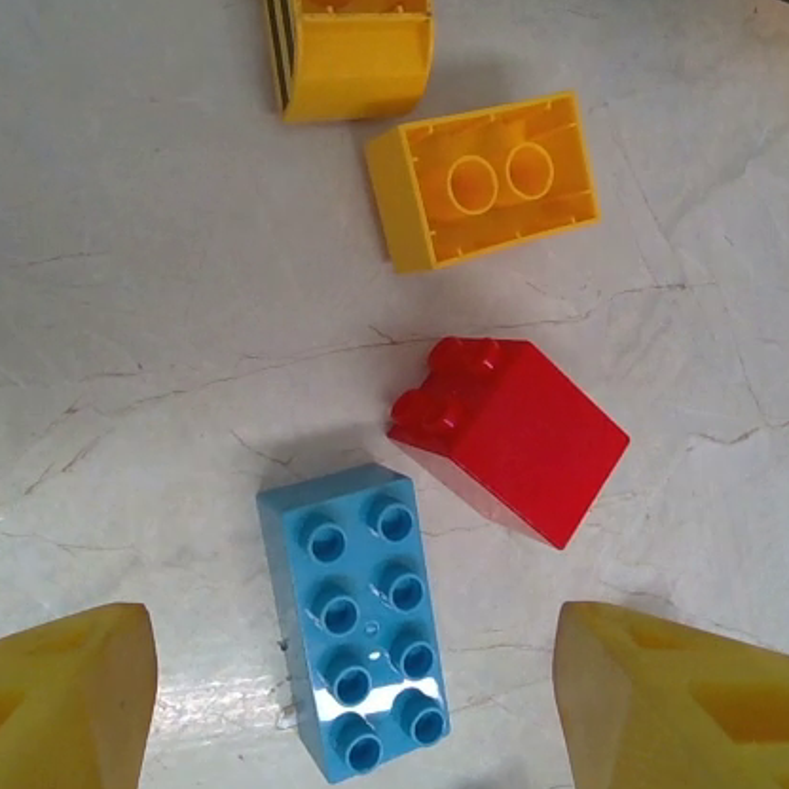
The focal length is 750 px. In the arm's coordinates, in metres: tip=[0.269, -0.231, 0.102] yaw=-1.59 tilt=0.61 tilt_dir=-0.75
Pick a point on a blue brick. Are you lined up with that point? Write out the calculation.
Blue brick: at (355, 626)
Spot straight below the gripper: (196, 516)
Gap right in the image ≈ 0.027 m
Gap up in the image ≈ -0.022 m
Image right, in the arm's axes = (cos(yaw), sin(yaw)) = (cos(-1.59), sin(-1.59)) = (-0.019, -1.000)
Image up, in the arm's axes = (-sin(yaw), cos(yaw)) = (1.000, -0.019)
Move = gap right × image right + gap up × image up = 0.027 × (-0.019, -1.000) + (-0.022) × (1.000, -0.019) = (-0.023, -0.027) m
Goal = tip + move = (0.269, -0.231) + (-0.023, -0.027) = (0.246, -0.258) m
Distance to move = √((-0.023)² + (-0.027)²) = 0.035 m
Lined up (within 0.02 m)? 0.035 ≥ 0.02, so no
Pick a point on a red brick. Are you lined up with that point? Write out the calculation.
Red brick: at (511, 440)
Spot straight below the gripper: (196, 516)
Gap right in the image ≈ 0.061 m
Gap up in the image ≈ 0.016 m
Image right, in the arm's axes = (cos(yaw), sin(yaw)) = (cos(-1.59), sin(-1.59)) = (-0.019, -1.000)
Image up, in the arm's axes = (-sin(yaw), cos(yaw)) = (1.000, -0.019)
Move = gap right × image right + gap up × image up = 0.061 × (-0.019, -1.000) + 0.016 × (1.000, -0.019) = (0.015, -0.061) m
Goal = tip + move = (0.269, -0.231) + (0.015, -0.061) = (0.284, -0.292) m
Distance to move = √(0.015² + (-0.061)²) = 0.063 m
Lined up (within 0.02 m)? 0.063 ≥ 0.02, so no
